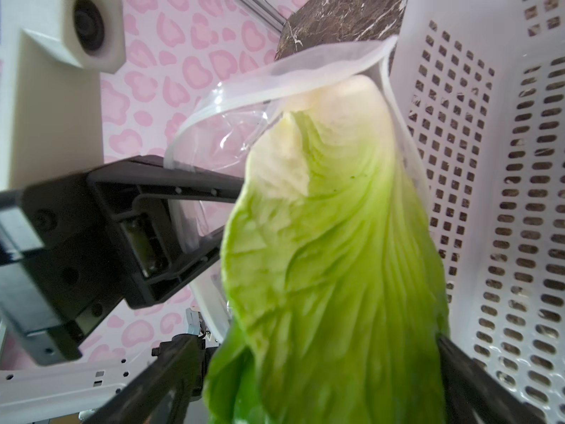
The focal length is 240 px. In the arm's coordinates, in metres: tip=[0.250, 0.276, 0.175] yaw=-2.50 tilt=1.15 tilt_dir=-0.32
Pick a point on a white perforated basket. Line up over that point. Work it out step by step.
White perforated basket: pixel (522, 81)
Where the gripper would land: (468, 328)
Error right in the image ≈ 0.080 m
Error up in the image ≈ 0.177 m
Image right, in the arm's axes = (cos(yaw), sin(yaw)) = (cos(-2.50), sin(-2.50)) = (-0.801, -0.598)
Image up, in the arm's axes = (-sin(yaw), cos(yaw)) = (0.598, -0.801)
Move = error right × image right + error up × image up = 0.080 × (-0.801, -0.598) + 0.177 × (0.598, -0.801) = (0.042, -0.190) m
Goal = tip + move = (0.250, 0.276) + (0.042, -0.190) = (0.292, 0.086) m
Distance to move = √(0.042² + (-0.190)²) = 0.195 m
Lined up before the move (within 0.02 m)? 0.195 ≥ 0.02, so no
